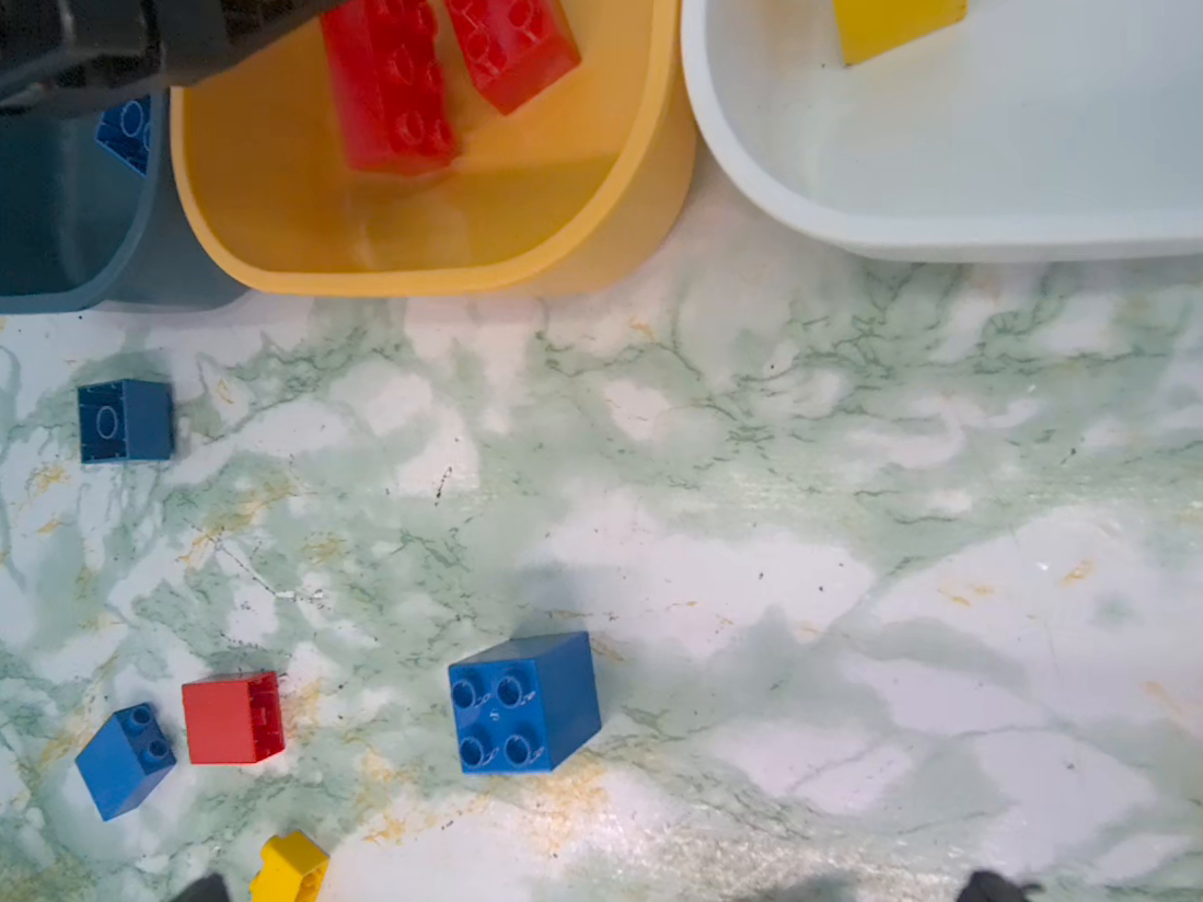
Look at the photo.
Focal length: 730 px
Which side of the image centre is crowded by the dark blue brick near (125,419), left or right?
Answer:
left
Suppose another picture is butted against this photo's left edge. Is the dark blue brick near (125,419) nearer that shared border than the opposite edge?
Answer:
yes
